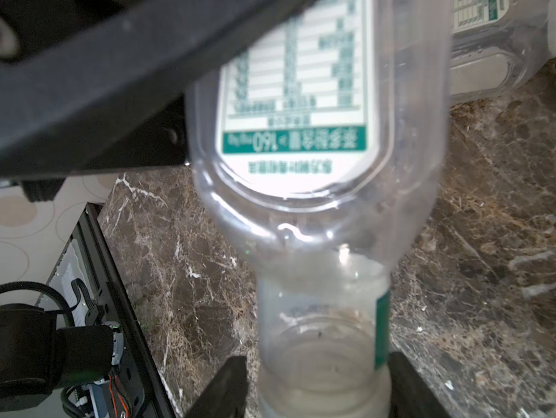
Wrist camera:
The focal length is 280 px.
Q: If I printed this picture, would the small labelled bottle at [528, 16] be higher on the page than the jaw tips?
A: Yes.
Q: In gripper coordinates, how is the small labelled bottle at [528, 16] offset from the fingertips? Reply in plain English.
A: Approximately 12.0 cm to the right, 10.6 cm up and 11.9 cm forward.
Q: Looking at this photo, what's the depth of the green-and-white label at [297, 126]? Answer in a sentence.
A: I'd say 5.1 cm.
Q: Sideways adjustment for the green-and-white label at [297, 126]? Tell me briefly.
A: 0.2 cm to the left.
